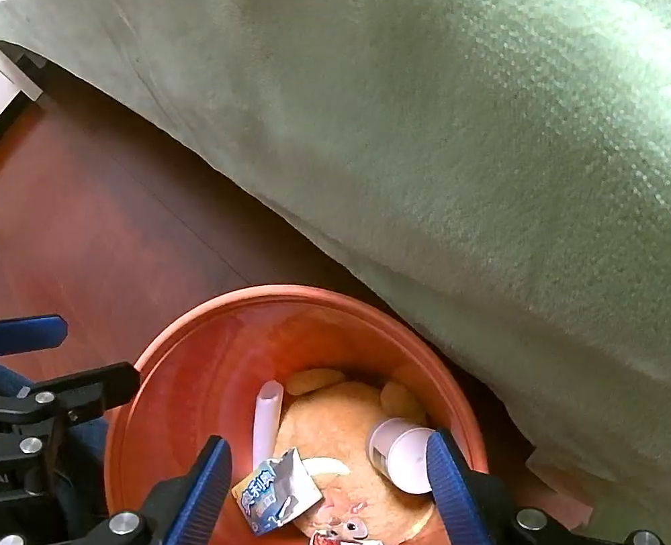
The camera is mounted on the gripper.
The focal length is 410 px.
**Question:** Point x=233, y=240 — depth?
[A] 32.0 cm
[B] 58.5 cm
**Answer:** B

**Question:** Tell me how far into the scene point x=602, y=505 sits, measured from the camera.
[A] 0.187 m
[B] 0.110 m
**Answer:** A

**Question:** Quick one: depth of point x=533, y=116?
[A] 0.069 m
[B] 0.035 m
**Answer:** A

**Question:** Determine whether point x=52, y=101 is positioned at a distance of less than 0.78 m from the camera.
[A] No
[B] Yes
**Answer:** A

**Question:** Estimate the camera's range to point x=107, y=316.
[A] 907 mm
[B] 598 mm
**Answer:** B

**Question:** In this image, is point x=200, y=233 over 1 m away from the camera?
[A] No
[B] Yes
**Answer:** A

